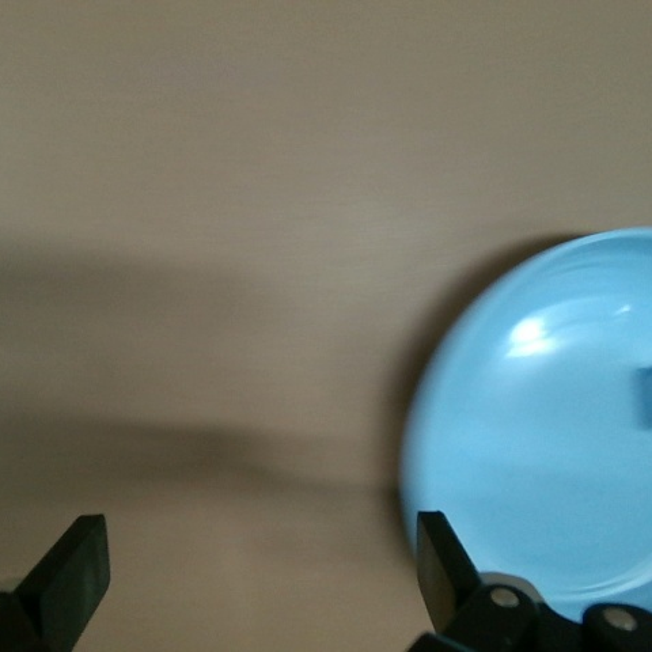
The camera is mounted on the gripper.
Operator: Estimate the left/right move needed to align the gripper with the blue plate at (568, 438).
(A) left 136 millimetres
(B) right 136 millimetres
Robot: (B) right 136 millimetres
